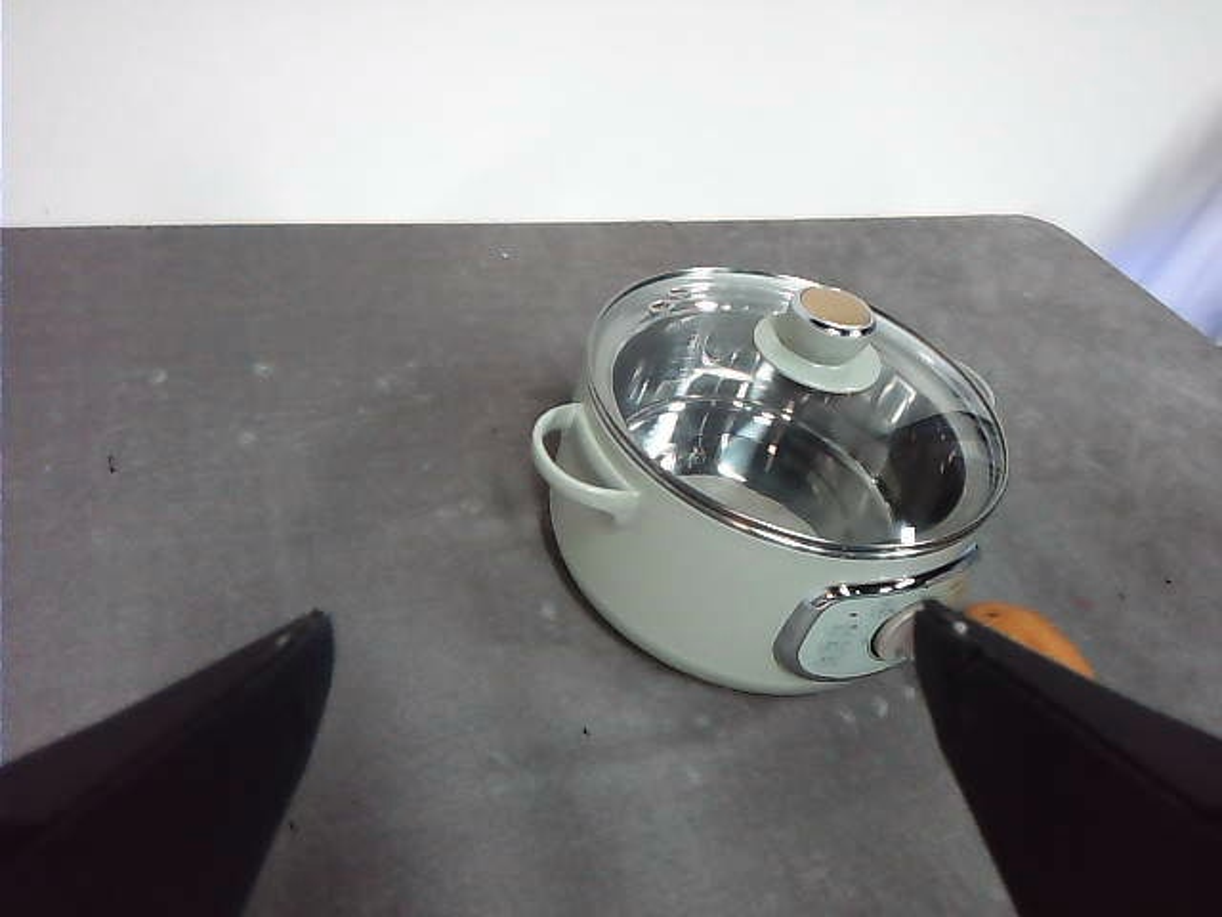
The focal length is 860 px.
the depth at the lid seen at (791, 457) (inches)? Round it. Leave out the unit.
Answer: 23
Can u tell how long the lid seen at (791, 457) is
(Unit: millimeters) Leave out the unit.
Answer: 237
